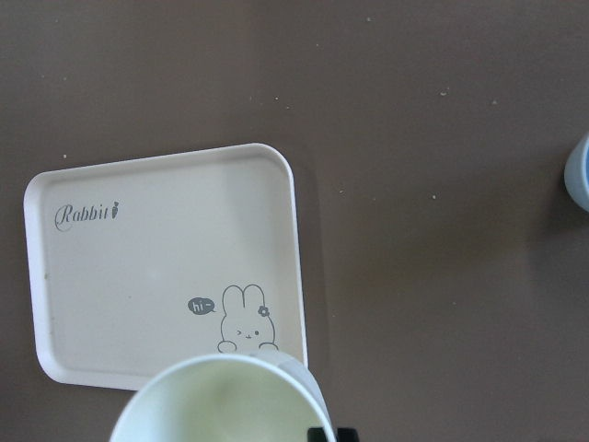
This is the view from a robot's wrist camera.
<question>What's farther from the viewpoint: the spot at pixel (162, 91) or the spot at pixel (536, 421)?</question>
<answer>the spot at pixel (162, 91)</answer>
